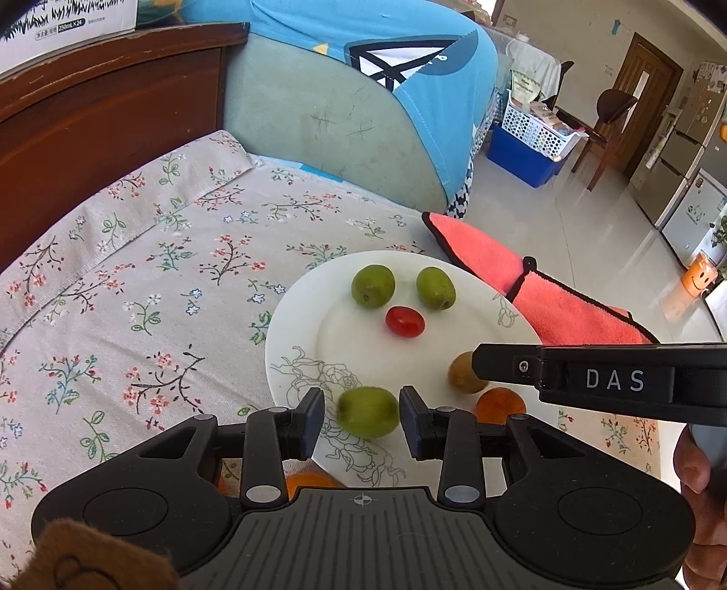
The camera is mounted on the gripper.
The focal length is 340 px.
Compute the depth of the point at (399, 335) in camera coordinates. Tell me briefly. Roughly 23.3 cm from the viewpoint.
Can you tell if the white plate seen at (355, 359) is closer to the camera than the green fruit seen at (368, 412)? Nope.
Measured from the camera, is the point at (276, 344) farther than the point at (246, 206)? Nope.
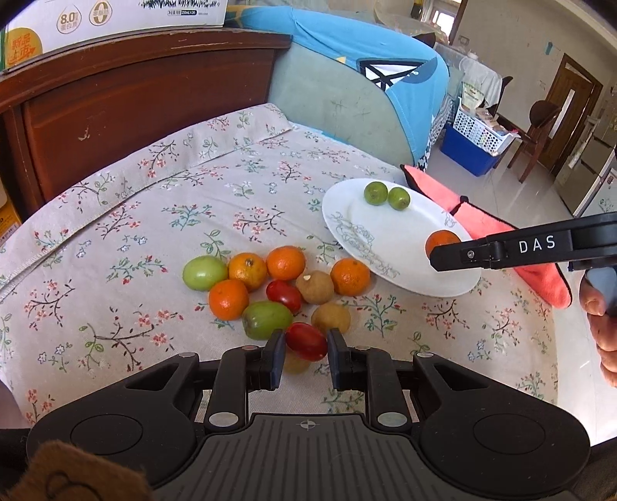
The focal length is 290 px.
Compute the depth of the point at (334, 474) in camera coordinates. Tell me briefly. Roughly 4.4 cm from the viewpoint.
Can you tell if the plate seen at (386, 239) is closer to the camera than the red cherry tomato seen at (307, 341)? Nope.
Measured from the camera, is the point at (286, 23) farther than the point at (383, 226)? Yep.
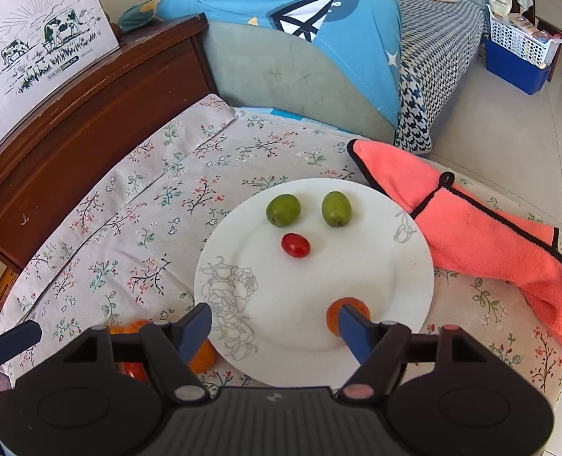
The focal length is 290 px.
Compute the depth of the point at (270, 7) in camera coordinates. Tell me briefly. Roughly 29.1 cm from the viewpoint.
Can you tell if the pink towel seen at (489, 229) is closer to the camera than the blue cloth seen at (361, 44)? Yep.
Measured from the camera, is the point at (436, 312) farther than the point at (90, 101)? Nope.
